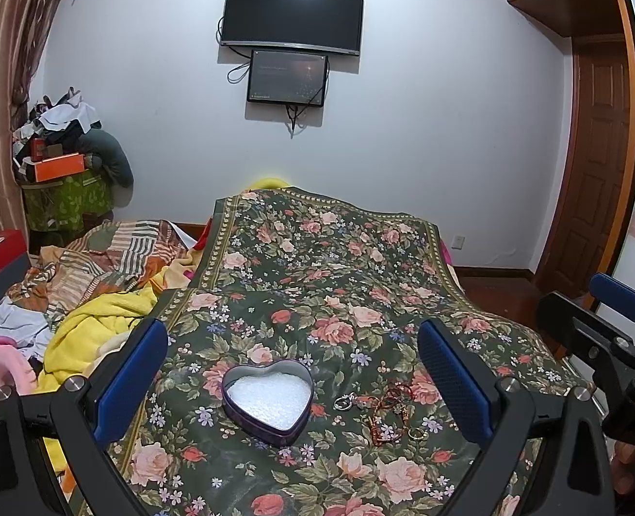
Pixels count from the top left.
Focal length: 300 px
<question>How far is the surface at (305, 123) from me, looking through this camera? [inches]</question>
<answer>Approx. 58.4 inches</answer>
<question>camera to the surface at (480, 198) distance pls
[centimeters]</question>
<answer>Approx. 175.7 centimeters</answer>
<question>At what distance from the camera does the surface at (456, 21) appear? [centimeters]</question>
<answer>Approx. 123.5 centimeters</answer>
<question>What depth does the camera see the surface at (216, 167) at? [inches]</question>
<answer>Approx. 60.6 inches</answer>
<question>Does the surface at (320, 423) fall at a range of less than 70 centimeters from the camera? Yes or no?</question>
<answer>Yes</answer>
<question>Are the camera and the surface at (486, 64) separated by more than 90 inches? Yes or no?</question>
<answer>No</answer>
